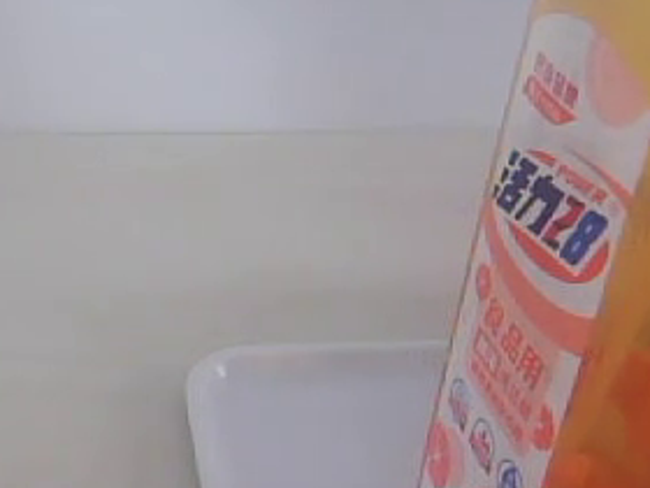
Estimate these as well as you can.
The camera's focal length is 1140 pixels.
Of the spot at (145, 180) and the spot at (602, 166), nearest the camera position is the spot at (602, 166).
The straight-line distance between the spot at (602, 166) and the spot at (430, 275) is 31.5 cm.
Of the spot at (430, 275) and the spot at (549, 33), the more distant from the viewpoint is the spot at (430, 275).
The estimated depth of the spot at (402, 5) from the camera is 68.7 cm.
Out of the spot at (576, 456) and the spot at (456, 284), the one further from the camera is the spot at (456, 284).
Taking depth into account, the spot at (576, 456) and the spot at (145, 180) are 41.1 cm apart.
